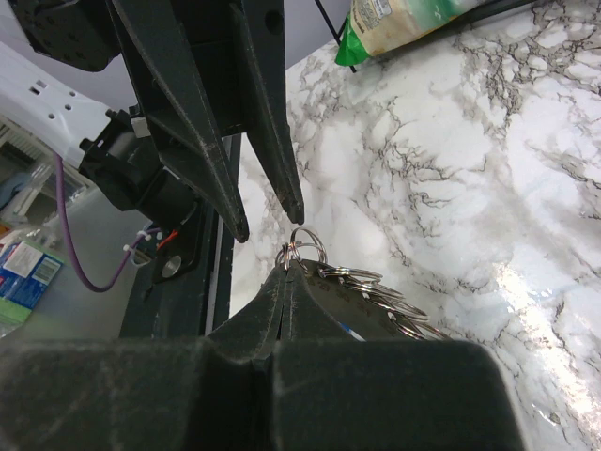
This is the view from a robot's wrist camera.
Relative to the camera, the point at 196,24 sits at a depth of 6 inches.
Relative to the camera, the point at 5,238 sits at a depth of 27 inches.
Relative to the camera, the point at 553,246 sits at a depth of 9 inches.
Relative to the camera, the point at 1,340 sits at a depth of 23 inches.
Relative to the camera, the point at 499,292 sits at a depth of 9 inches.
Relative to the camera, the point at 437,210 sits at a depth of 11 inches.
